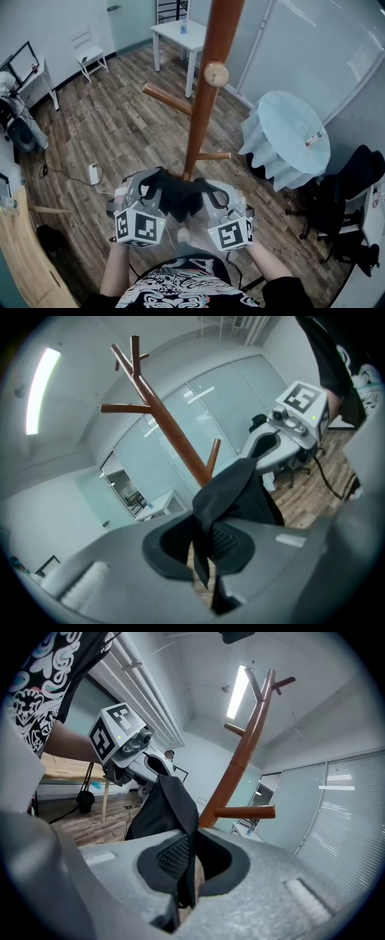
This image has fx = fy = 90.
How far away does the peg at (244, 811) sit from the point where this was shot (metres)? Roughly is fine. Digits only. 0.1
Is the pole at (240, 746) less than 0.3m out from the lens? yep
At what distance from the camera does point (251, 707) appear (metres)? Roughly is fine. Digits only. 1.6
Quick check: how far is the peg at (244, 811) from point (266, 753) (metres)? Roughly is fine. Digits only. 3.7
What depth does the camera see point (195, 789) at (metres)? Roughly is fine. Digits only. 2.9
